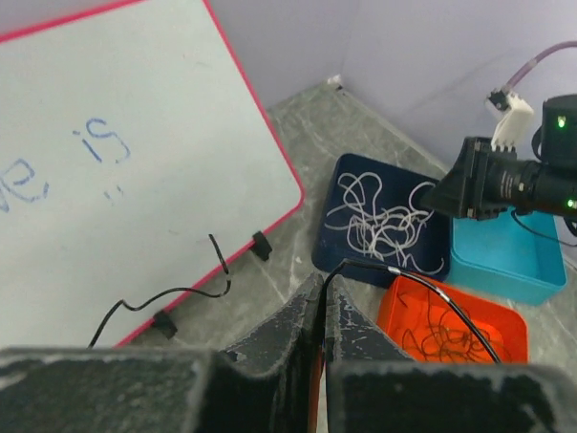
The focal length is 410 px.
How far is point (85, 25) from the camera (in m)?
0.399
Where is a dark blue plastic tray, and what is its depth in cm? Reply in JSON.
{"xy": [331, 250], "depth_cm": 53.0}
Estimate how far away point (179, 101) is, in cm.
46.4
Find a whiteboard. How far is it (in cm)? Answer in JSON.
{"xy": [113, 157], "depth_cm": 42.1}
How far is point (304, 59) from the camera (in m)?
0.729
